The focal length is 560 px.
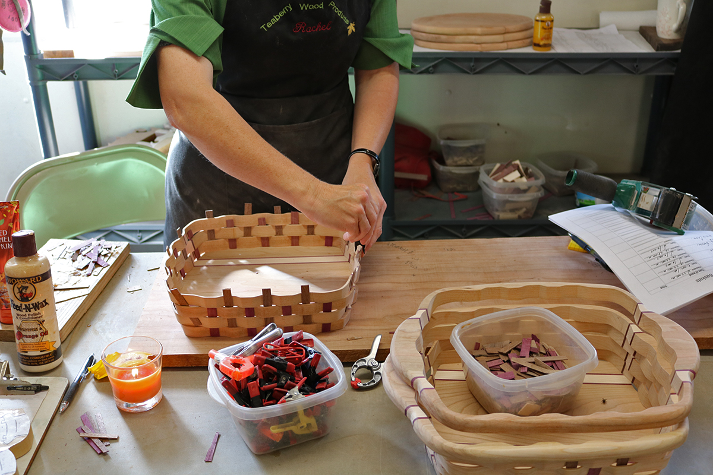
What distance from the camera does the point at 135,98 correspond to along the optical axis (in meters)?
1.04

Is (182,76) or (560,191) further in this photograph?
(560,191)

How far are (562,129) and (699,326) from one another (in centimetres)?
201

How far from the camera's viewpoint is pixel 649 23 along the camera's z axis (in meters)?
2.44

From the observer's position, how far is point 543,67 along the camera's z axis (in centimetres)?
215

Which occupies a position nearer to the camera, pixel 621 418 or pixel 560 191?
pixel 621 418

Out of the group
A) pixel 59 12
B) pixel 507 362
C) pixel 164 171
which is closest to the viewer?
pixel 507 362

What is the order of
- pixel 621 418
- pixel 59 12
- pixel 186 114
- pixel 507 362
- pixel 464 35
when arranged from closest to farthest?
pixel 621 418 → pixel 507 362 → pixel 186 114 → pixel 464 35 → pixel 59 12

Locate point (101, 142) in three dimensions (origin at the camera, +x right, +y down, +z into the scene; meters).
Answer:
(-1.30, -0.48, 2.85)

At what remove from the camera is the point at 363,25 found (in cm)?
127

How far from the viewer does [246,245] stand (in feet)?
3.84

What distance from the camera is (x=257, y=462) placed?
2.37 ft

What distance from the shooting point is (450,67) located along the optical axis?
84.4 inches

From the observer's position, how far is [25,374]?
2.91 feet

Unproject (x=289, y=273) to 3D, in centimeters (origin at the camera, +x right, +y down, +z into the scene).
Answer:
(-13, 7, 108)

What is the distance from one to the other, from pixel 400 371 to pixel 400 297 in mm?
358

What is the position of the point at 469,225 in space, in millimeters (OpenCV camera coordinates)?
(500, -51, 2475)

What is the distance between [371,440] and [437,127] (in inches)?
88.4

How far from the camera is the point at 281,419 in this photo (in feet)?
2.34

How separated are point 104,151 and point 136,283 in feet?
1.92

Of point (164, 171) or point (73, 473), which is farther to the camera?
point (164, 171)

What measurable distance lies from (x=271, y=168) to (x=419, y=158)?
181 centimetres

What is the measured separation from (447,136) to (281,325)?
6.80 feet
